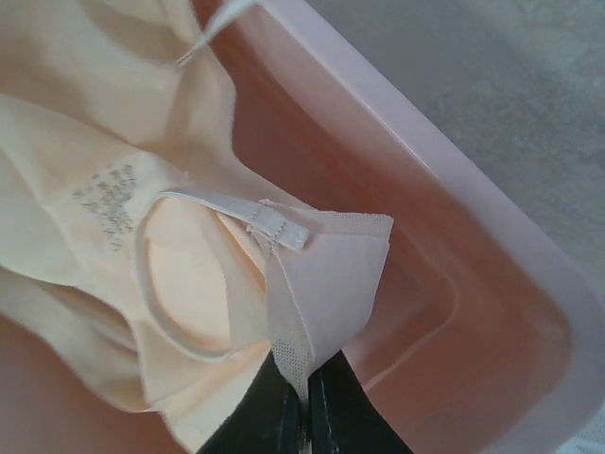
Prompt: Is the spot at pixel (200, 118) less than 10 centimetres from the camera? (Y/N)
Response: N

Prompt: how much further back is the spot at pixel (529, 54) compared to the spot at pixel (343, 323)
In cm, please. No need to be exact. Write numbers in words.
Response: sixteen centimetres

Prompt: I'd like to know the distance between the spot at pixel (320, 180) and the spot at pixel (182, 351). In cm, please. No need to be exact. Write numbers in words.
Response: fourteen centimetres

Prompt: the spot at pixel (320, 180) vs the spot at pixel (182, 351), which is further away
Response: the spot at pixel (320, 180)

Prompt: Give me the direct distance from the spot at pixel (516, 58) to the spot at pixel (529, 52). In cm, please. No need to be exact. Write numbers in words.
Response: one centimetre

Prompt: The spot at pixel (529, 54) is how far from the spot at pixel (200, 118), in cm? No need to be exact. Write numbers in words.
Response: twenty-two centimetres

